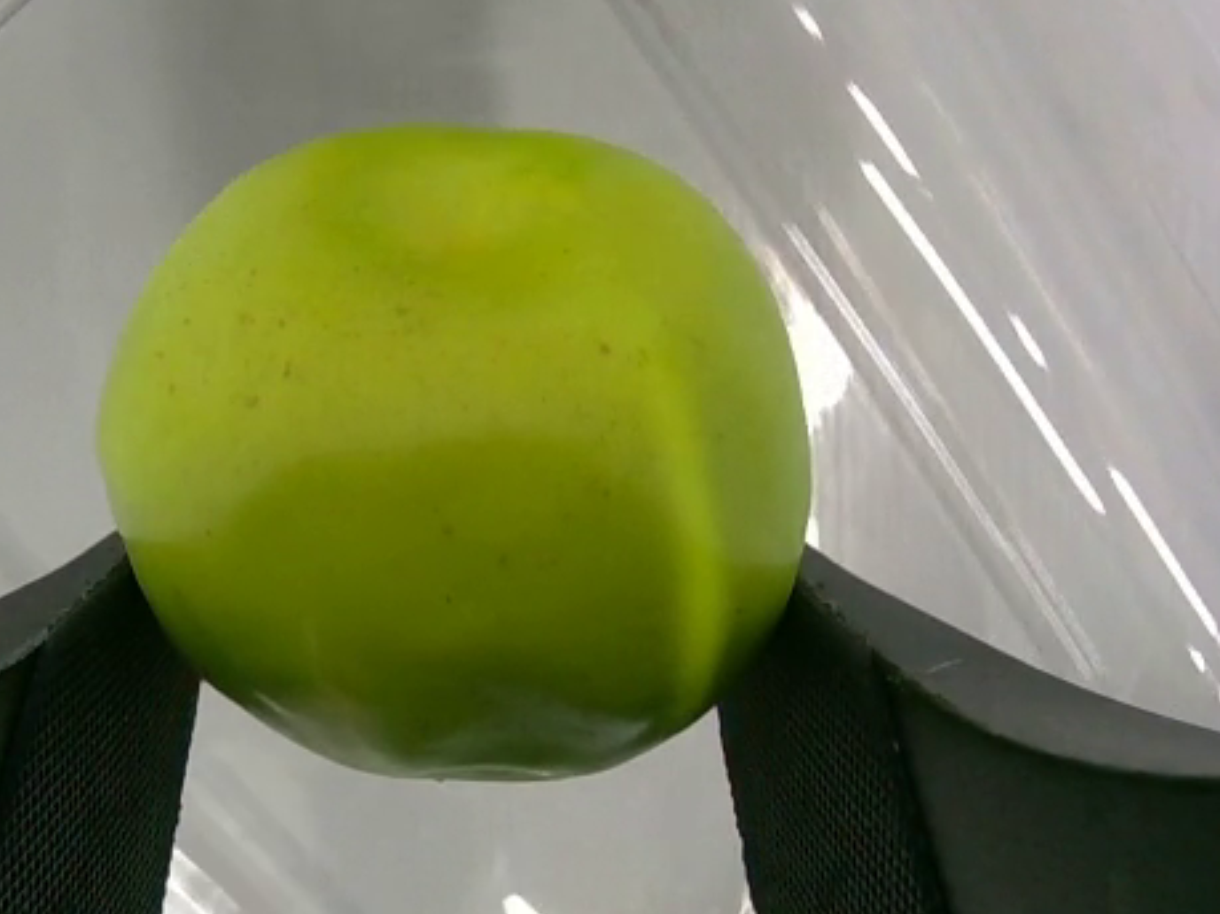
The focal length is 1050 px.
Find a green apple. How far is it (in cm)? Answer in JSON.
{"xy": [455, 447], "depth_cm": 8.8}
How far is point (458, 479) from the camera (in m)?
0.088
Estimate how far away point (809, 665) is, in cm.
10.4
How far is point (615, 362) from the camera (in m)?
0.089
